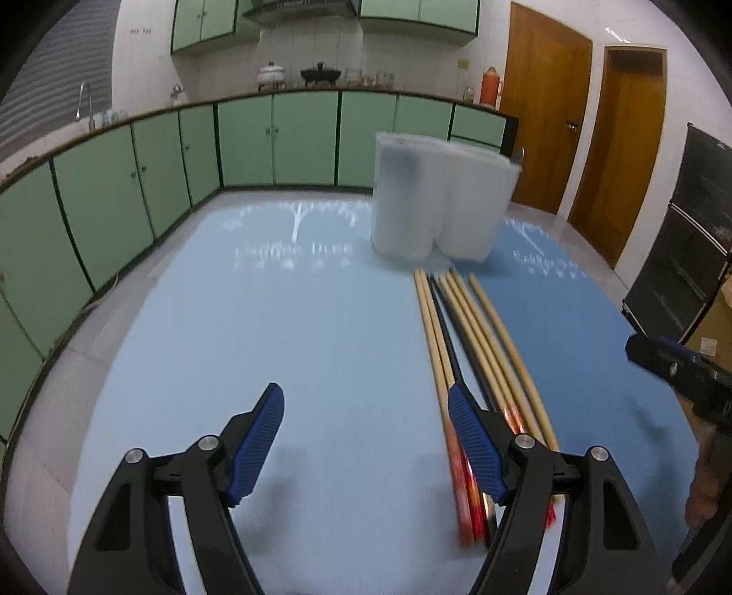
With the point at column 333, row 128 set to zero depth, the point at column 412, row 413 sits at -139.0 centimetres.
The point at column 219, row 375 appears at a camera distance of 17.0 centimetres.
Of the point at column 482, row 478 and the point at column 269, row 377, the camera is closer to the point at column 482, row 478.
